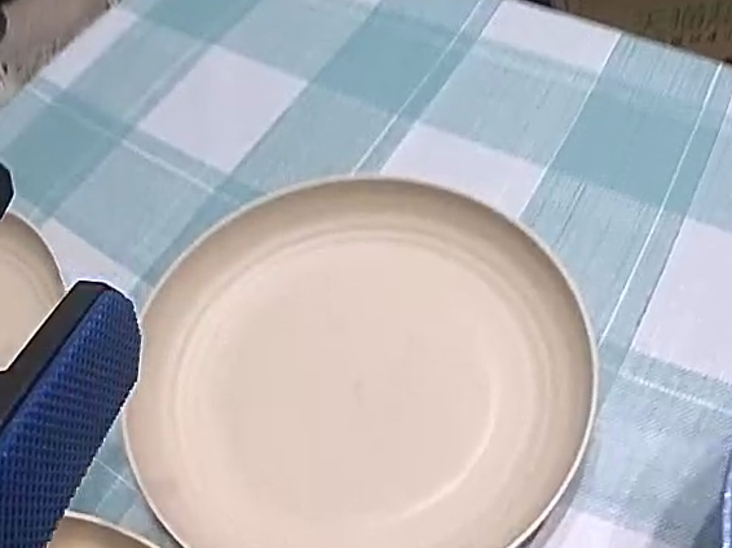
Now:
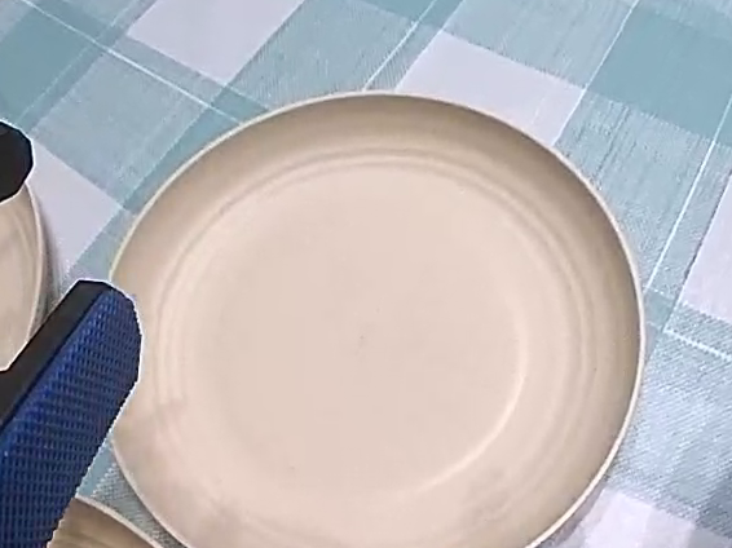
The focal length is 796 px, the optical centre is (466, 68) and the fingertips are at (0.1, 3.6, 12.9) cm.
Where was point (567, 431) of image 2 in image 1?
[534, 461]
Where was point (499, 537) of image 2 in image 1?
out of view
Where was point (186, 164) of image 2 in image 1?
[196, 242]
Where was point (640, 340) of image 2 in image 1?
[595, 382]
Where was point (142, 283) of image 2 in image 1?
[159, 344]
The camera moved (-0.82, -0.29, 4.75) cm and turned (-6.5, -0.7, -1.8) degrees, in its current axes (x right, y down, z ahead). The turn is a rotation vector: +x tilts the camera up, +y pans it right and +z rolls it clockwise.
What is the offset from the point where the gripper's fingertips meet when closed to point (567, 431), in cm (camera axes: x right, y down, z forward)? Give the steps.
In image 1: (534, 461)
Lens distortion: too large to triangulate
Estimated depth ≈ 23.6 cm
Right of the camera ≈ 3.2 cm
Down from the camera ≈ 11.7 cm
Offset = (right, down, depth) - fingertips = (3.2, 11.7, 23.6) - (0.1, 3.6, 12.9) = (3.1, 8.1, 10.7) cm
Would the fingertips close on that exact spot? no
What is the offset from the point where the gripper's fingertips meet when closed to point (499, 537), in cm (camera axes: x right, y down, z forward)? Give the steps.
In image 1: out of view, so can't triangulate
Estimated depth ≈ 21.6 cm
Right of the camera ≈ 1.0 cm
Down from the camera ≈ 14.6 cm
Offset = (right, down, depth) - fingertips = (1.0, 14.6, 21.6) - (0.1, 3.6, 12.9) = (0.9, 11.0, 8.7) cm
Would the fingertips close on that exact spot? no
